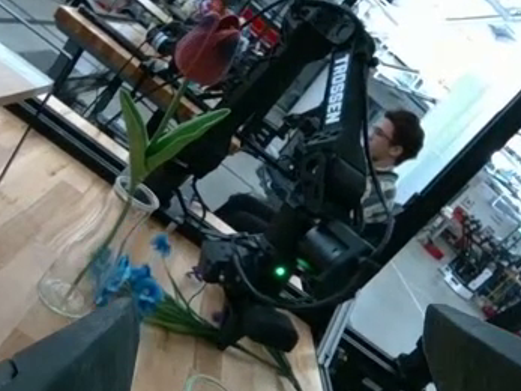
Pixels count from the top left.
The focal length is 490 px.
**how far ahead of the gripper tips is the dark red tulip along its axis
(Unit: cm)**
23.9

**gripper cam: up or down to line up with the dark red tulip?**
up

**The dark red tulip, relative to the gripper: left side or right side?**
left

